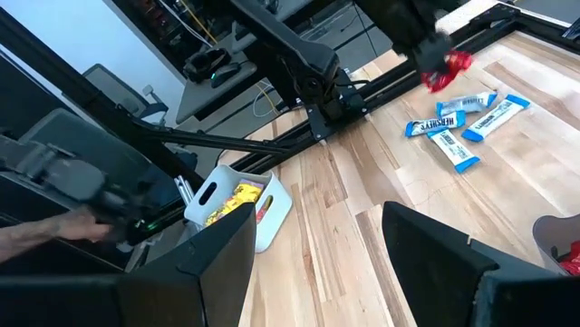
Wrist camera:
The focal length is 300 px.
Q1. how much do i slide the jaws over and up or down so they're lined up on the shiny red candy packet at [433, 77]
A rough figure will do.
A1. Right by 0.18 m / up by 0.02 m.

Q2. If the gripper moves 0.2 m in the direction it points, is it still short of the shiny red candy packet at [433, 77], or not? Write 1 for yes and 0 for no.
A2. 1

